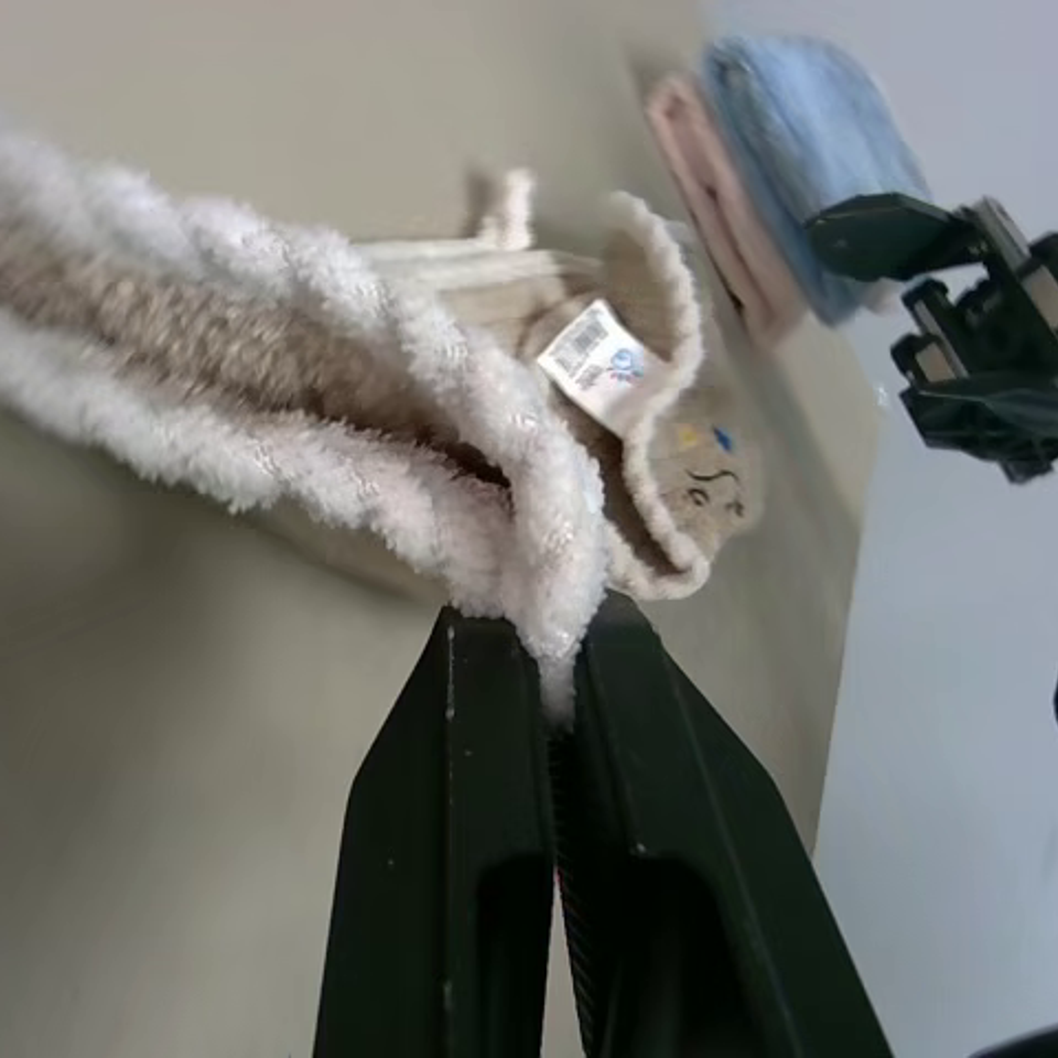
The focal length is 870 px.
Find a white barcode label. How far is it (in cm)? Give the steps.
Position in the image: (596, 362)
Opposite edges: (565, 328), (642, 405)
Size in pixels = √((642 − 565)² + (405 − 328)²) = 109 px
Real size ≈ 3.1 cm
Depth = focal length × real size / size in pixels = 870 × 3.1 / 109 = 24.7 cm
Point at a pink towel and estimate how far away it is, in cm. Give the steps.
Position in the image: (743, 252)
Opposite edges: (662, 84), (784, 333)
Size in pixels = √((784 − 662)² + (333 − 84)²) = 277 px
Real size ≈ 14.8 cm
Depth = focal length × real size / size in pixels = 870 × 14.8 / 277 = 46.5 cm
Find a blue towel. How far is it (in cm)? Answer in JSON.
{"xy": [812, 137], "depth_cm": 41.7}
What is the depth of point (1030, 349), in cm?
26.1
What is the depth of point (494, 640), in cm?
7.5
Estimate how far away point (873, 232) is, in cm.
26.4
